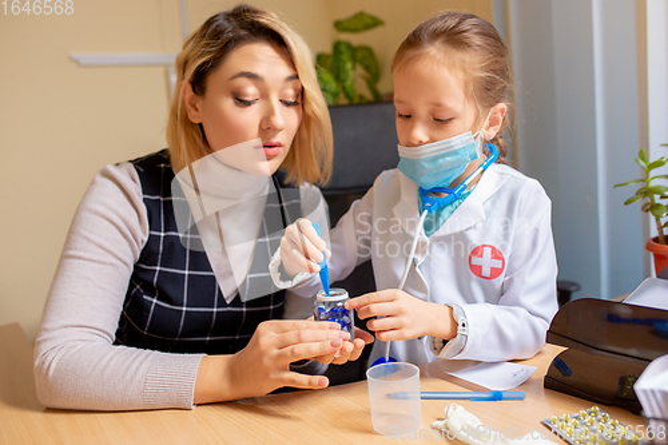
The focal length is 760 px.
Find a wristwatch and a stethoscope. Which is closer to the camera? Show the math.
Wristwatch: pixel (456, 341), depth ≈ 86.7 cm
Stethoscope: pixel (429, 209), depth ≈ 97.2 cm
Depths: 86.7 < 97.2
Closer: wristwatch
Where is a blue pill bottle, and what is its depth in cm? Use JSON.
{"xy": [336, 309], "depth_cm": 82.5}
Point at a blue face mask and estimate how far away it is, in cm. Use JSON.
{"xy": [438, 161], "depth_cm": 94.0}
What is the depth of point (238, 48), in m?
0.99
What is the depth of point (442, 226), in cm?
98.7
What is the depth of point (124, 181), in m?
0.99
